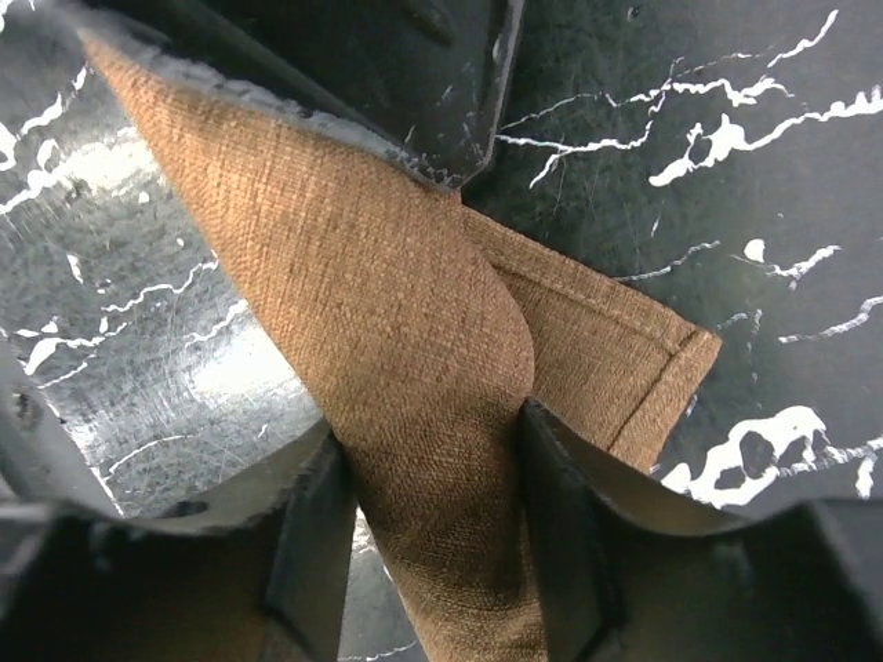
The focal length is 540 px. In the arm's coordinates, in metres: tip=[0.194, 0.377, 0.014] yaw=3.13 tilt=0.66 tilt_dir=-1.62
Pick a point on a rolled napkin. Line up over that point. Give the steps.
Rolled napkin: at (400, 317)
Where the gripper would land: (440, 407)
Gap right in the picture ≈ -0.008 m
Gap up in the picture ≈ 0.031 m
Picture right, in the arm's axes = (cos(yaw), sin(yaw)) = (cos(3.13), sin(3.13)) = (-1.000, 0.012)
Picture up, in the arm's axes = (-sin(yaw), cos(yaw)) = (-0.012, -1.000)
Move = gap right × picture right + gap up × picture up = -0.008 × (-1.000, 0.012) + 0.031 × (-0.012, -1.000) = (0.008, -0.031) m
Target = tip + move = (0.194, 0.377) + (0.008, -0.031) = (0.202, 0.346) m
Distance to move = √(0.008² + (-0.031)²) = 0.032 m
Lined up to begin with (within 0.02 m)? 0.032 ≥ 0.02, so no
